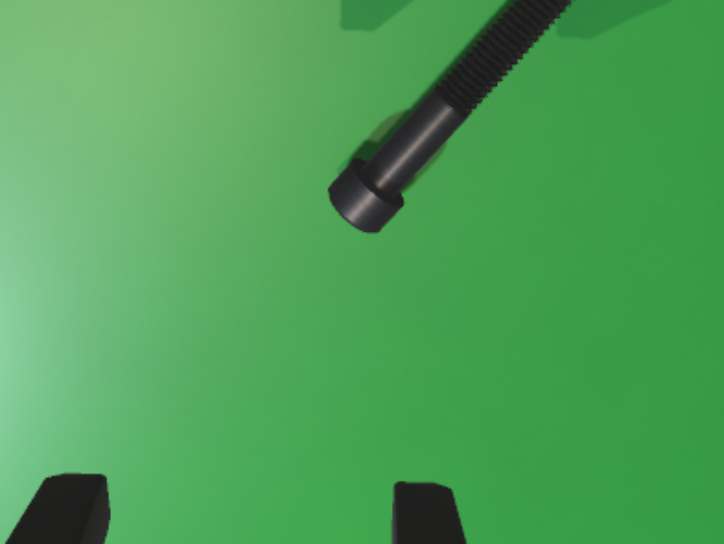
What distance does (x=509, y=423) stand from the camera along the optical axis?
0.222 meters

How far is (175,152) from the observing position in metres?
0.193

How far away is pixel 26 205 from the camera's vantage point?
198 mm

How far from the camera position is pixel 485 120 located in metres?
0.189

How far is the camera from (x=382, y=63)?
184 millimetres

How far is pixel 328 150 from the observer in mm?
192

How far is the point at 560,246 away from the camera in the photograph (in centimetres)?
20.1

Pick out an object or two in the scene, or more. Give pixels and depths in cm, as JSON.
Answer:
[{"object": "bolt", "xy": [450, 102], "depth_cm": 17.7}]
